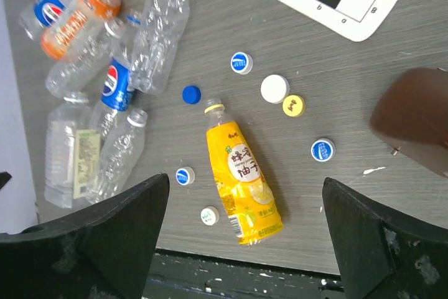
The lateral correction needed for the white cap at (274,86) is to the right.
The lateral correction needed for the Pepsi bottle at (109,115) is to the left.
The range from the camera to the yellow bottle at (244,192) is 368 millimeters.
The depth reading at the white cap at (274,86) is 378 millimeters.
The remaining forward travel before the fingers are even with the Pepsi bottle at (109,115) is 271 millimeters.
